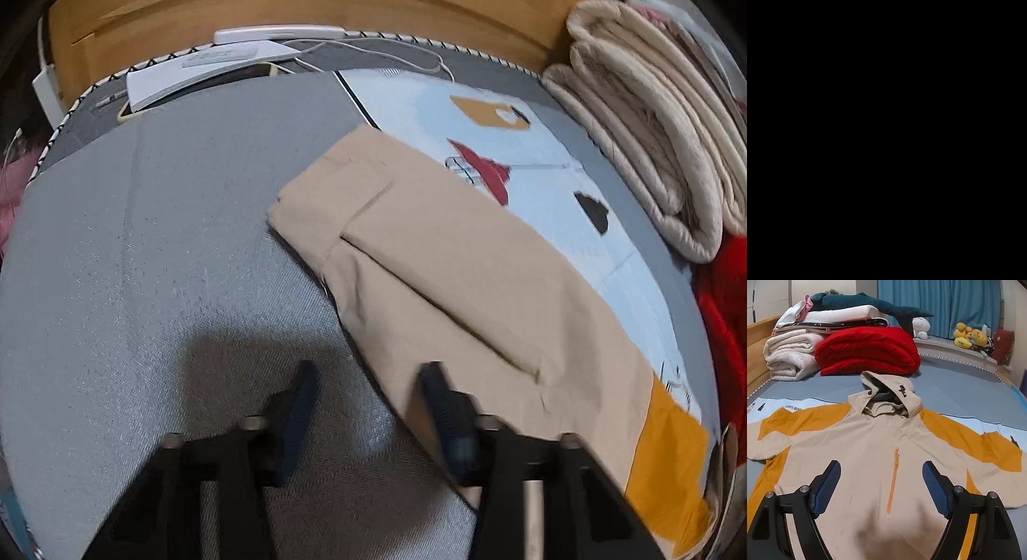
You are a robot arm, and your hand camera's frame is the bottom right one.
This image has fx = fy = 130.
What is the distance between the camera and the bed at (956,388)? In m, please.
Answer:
0.587 metres from the camera.
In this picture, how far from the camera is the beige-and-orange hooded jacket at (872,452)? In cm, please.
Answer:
Depth: 30.9 centimetres.
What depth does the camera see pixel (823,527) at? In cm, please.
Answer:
16.9 centimetres.
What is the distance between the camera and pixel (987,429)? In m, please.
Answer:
Its depth is about 0.377 metres.
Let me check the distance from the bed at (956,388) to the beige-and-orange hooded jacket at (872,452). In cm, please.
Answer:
Approximately 52.6 centimetres.
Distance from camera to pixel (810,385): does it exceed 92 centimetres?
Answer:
Nope.
